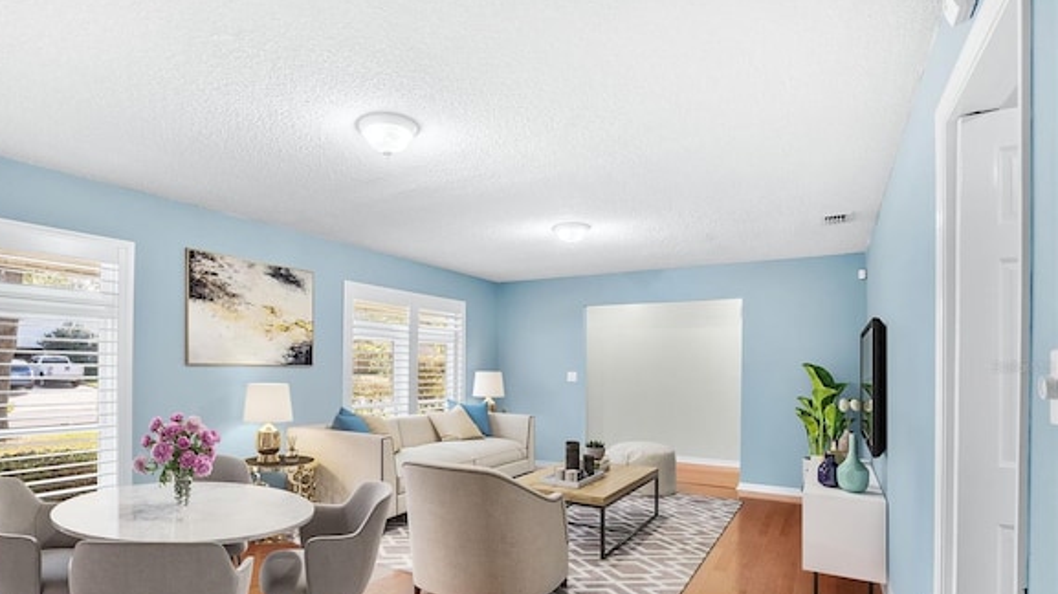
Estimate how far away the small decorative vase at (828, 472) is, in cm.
359.9
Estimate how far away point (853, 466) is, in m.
3.47
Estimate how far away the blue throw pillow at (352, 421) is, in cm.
520.7
